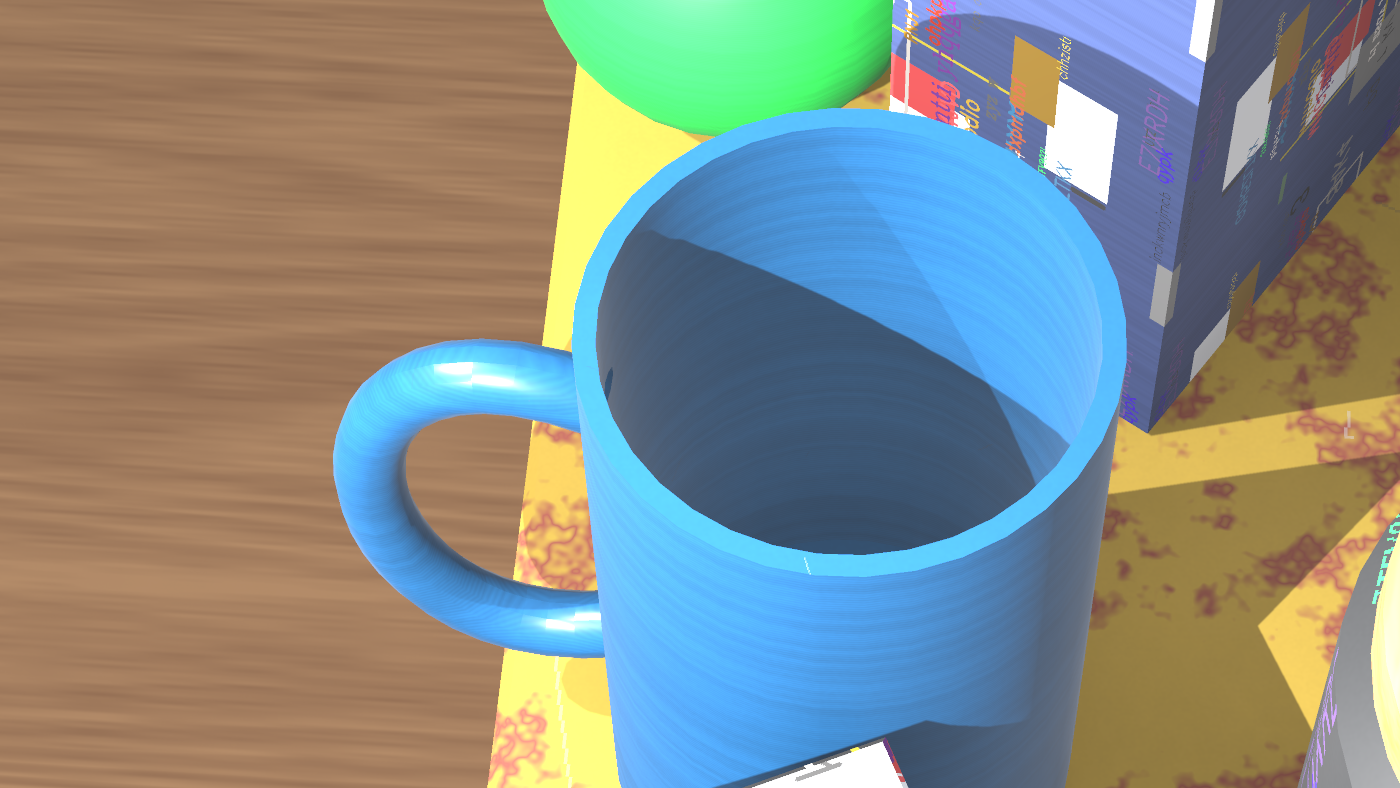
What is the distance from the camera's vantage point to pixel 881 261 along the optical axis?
0.490 metres

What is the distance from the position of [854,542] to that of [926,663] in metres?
0.106

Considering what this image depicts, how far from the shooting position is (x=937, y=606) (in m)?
0.439

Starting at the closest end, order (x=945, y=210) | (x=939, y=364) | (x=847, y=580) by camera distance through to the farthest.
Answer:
1. (x=847, y=580)
2. (x=945, y=210)
3. (x=939, y=364)

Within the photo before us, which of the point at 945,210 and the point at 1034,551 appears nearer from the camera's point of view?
the point at 1034,551

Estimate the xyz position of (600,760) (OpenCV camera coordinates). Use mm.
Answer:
(-15, 56, 544)

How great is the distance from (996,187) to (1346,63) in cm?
10.7

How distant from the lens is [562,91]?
1.460 m

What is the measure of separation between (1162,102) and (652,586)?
10.6cm

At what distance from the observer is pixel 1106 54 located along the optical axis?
1.641 feet

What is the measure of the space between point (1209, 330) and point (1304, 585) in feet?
0.143

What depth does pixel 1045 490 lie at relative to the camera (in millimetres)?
435

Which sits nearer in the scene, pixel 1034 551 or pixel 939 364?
pixel 1034 551

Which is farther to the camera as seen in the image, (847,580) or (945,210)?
(945,210)

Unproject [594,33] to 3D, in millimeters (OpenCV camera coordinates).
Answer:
(-17, -57, 567)

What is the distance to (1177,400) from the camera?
57.4 centimetres

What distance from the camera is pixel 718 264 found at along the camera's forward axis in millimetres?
483

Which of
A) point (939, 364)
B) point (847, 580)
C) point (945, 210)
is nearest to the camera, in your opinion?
point (847, 580)

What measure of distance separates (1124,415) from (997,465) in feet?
0.188

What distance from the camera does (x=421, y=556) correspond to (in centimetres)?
50.9

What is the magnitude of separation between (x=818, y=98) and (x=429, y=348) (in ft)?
0.401

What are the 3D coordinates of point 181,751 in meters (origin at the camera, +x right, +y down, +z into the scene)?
(-0.190, 0.131, 1.309)

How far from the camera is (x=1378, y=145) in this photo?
1.952 feet
